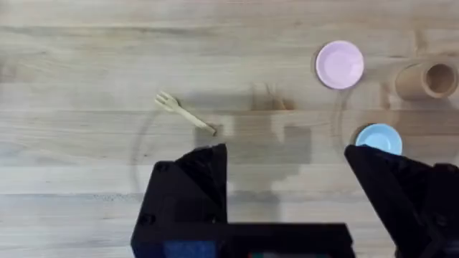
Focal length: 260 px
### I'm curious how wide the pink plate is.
Looks like 8.0 cm.

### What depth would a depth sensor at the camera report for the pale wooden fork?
It's 43.2 cm away.

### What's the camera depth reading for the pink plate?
About 43.5 cm.

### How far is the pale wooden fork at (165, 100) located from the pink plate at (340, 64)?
My estimate is 29.7 cm.

